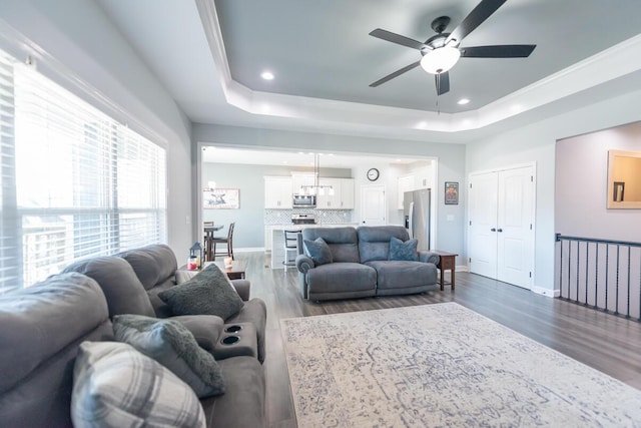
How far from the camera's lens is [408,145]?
205 inches

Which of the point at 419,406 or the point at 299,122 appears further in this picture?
the point at 299,122

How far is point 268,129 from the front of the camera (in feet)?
14.9

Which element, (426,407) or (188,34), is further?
(188,34)

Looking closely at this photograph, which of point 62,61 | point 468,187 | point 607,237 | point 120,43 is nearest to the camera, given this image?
point 62,61

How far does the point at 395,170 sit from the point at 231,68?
5.60 meters

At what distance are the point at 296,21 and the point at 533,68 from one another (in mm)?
2775

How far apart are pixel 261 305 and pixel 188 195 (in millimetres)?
2514

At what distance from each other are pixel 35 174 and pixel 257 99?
9.56 feet

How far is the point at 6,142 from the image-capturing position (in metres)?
1.17

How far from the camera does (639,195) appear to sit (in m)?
4.03

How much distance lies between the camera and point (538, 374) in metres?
2.02

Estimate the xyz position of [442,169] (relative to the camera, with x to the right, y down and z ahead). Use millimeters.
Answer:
(2473, -896, 5434)

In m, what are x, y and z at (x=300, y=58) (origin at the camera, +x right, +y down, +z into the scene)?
(-0.21, -1.70, 2.93)

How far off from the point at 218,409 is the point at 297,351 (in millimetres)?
1409

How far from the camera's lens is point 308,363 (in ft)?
7.19

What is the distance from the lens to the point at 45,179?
1396 millimetres

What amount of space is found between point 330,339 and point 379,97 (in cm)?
331

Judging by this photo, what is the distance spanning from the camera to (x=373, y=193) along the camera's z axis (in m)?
7.97

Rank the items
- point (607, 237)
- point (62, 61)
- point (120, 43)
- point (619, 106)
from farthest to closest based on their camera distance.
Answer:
point (607, 237) > point (619, 106) > point (120, 43) > point (62, 61)

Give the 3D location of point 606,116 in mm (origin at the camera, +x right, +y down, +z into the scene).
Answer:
(3556, -1208, 3324)

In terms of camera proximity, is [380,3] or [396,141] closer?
[380,3]

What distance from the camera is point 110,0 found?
174cm
